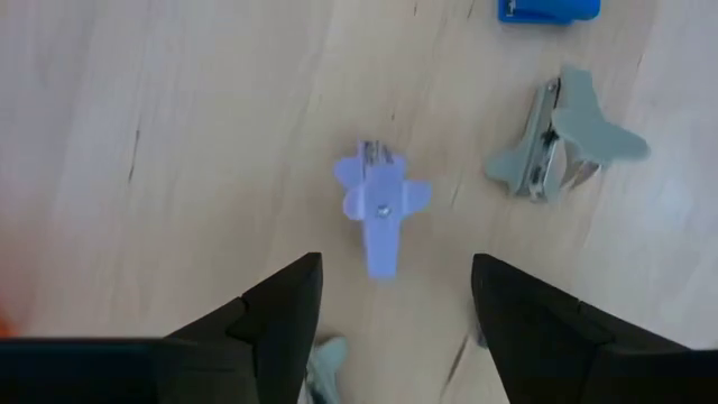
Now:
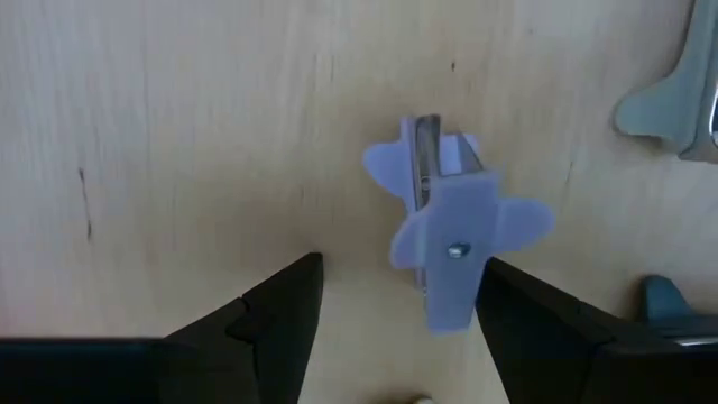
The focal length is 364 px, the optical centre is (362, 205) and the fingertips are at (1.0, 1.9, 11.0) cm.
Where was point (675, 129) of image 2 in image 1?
[513, 178]
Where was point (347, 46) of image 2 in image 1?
[330, 93]
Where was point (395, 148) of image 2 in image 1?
[354, 160]
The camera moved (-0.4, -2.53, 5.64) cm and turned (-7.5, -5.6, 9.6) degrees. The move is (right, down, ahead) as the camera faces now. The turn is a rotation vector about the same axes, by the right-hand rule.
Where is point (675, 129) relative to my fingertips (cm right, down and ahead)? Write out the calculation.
Match in image 1: (513, 178)
Lens distortion: small
Without the rotation = (513, 178) rotated by (7.5, 5.6, -9.6) degrees = (549, 97)
Shift in x = 549 - 675 = -126 px
Pixels from centre = 549 - 362 = 187 px
Depth = (focal length * move right - pixels from centre * move ahead) / shift = (364 * (-0.4) - 187 * 5.64) / (-126) = (-145.6 - 1054.68) / (-126) = -1200.28 / (-126) = 9.5 cm
Right of the camera = (x - centre x) * depth / focal length = (675 - 362) * 9.5 / 364 = 8.2 cm
Down from the camera = (y - centre y) * depth / focal length = (129 - 205) * 9.5 / 364 = -2.0 cm
Offset = (right, down, depth) - fingertips = (8.2, -2.0, 9.5) - (1.0, 1.9, 11.0) = (7.2, -3.9, -1.5) cm
Between the fingers? no
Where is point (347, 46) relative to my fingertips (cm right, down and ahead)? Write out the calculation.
Match in image 1: (330, 93)
Lens distortion: small
Without the rotation = (330, 93) rotated by (7.5, 5.6, -9.6) degrees = (342, 44)
Shift in x = 342 - 347 = -5 px, too small to triangulate
Estimated depth ~ 9.7 cm
Right of the camera = (x - centre x) * depth / focal length = (347 - 362) * 9.7 / 364 = -0.4 cm
Down from the camera = (y - centre y) * depth / focal length = (46 - 205) * 9.7 / 364 = -4.2 cm
Offset = (right, down, depth) - fingertips = (-0.4, -4.2, 9.7) - (1.0, 1.9, 11.0) = (-1.4, -6.1, -1.3) cm
Between the fingers? no
